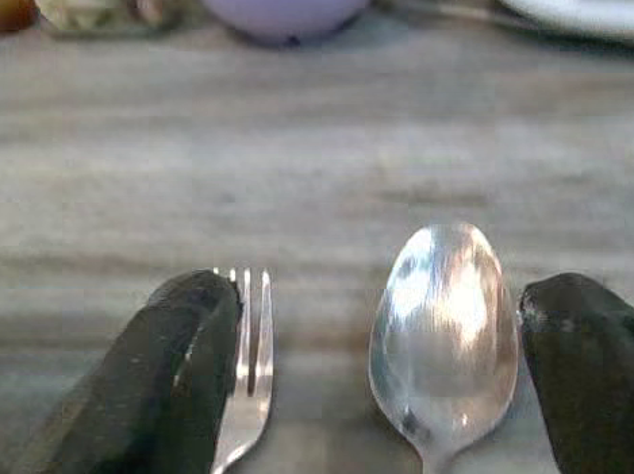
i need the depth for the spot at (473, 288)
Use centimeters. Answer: About 14.5 centimeters from the camera.
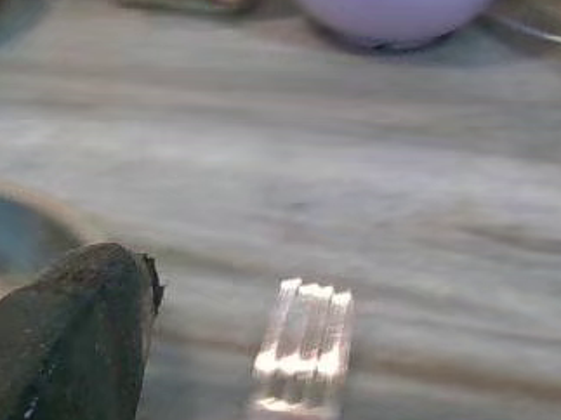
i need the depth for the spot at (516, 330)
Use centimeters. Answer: About 21.4 centimeters from the camera.
